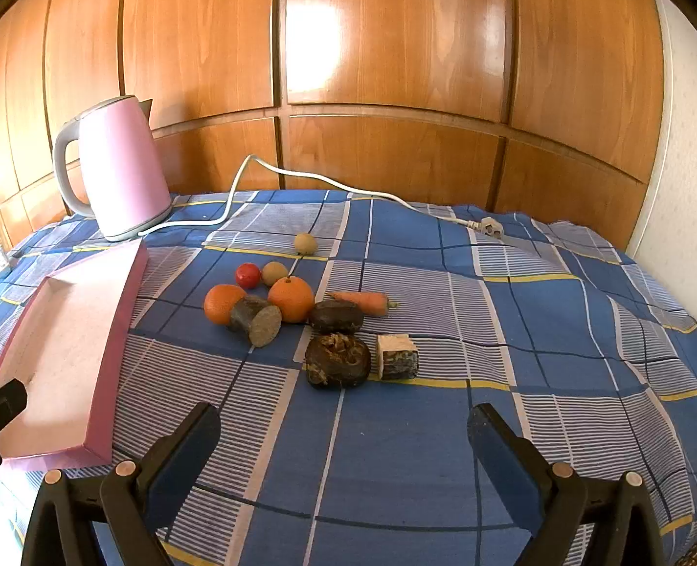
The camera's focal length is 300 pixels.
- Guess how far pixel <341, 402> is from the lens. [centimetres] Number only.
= 19.3
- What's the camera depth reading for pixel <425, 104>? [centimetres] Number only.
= 42.7
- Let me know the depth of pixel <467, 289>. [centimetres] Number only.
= 30.9
